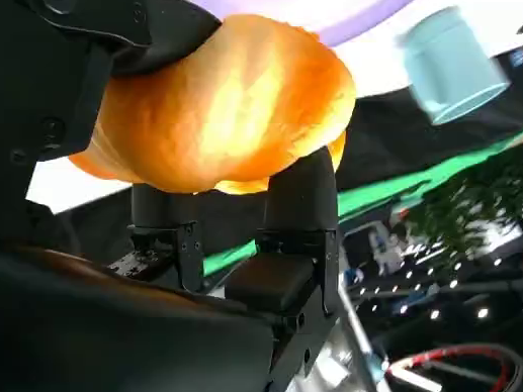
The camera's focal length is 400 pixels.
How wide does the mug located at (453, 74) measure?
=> Roughly 7.9 cm.
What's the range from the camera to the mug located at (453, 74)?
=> It's roughly 38.5 cm from the lens.
